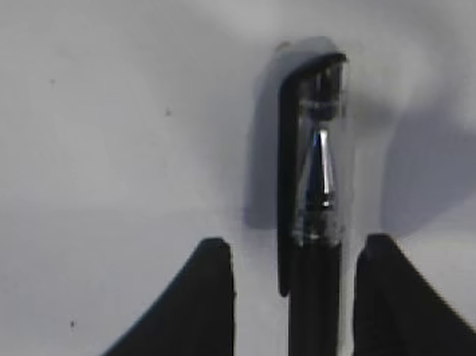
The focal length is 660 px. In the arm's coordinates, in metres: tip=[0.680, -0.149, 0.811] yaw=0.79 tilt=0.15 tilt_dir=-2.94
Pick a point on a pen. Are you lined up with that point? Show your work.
Pen: pixel (314, 264)
Spot straight below the gripper: (292, 231)
Error right in the image ≈ 0.004 m
Error up in the image ≈ -0.007 m
Image right, in the arm's axes = (cos(yaw), sin(yaw)) = (cos(0.79), sin(0.79)) = (0.704, 0.710)
Image up, in the arm's axes = (-sin(yaw), cos(yaw)) = (-0.710, 0.704)
Move = error right × image right + error up × image up = 0.004 × (0.704, 0.710) + (-0.007) × (-0.710, 0.704) = (0.008, -0.002) m
Goal = tip + move = (0.680, -0.149) + (0.008, -0.002) = (0.688, -0.151) m
Length of the move = √(0.008² + (-0.002)²) = 0.008 m
Lined up (within 0.02 m)? 0.008 < 0.02, so yes
